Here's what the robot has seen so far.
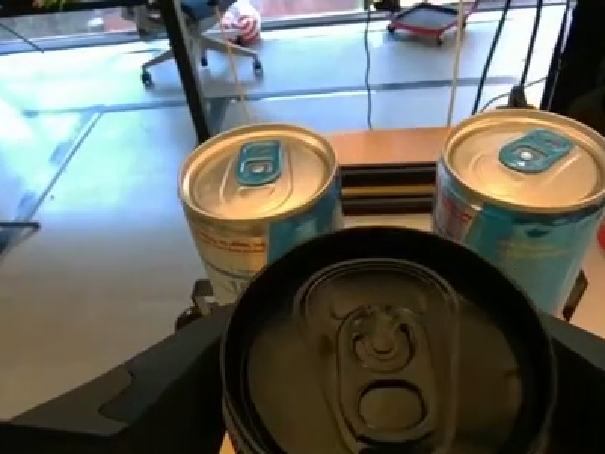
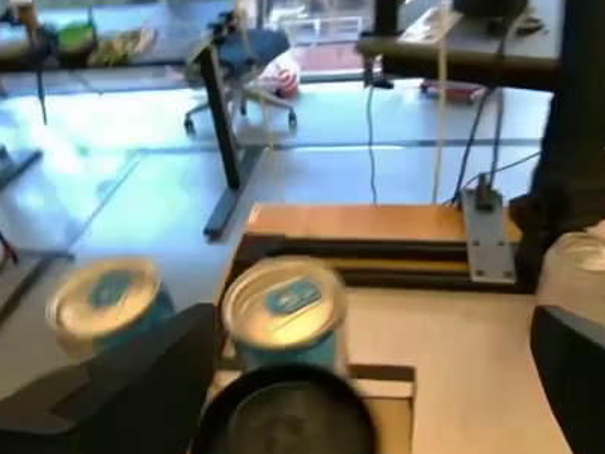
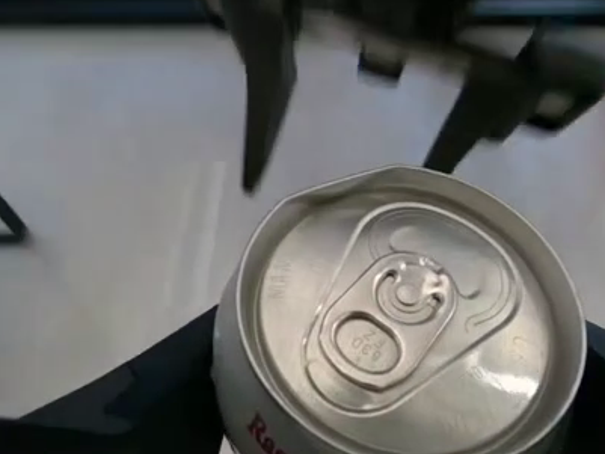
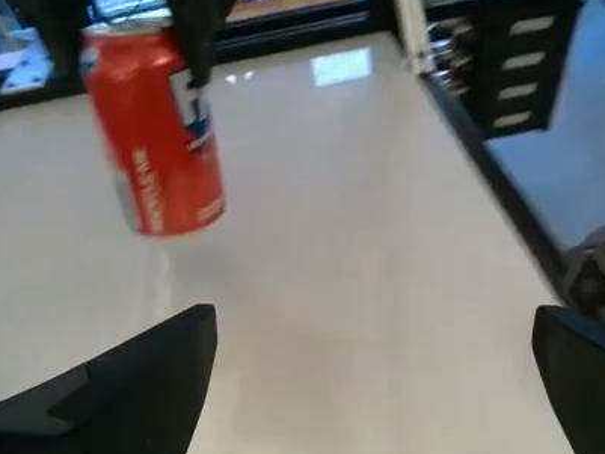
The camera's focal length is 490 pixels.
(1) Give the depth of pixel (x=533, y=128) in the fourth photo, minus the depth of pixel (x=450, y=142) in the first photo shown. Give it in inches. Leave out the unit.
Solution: 20.7
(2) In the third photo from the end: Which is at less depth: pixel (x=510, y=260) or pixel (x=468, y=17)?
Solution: pixel (x=510, y=260)
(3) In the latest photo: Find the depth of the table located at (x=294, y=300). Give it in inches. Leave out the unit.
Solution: 12.6
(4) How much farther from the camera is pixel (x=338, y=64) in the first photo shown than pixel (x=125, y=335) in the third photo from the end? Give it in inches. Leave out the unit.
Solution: 102.5
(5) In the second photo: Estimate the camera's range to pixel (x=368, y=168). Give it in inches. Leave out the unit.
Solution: 97.5
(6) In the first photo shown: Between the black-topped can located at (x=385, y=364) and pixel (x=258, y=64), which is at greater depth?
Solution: pixel (x=258, y=64)
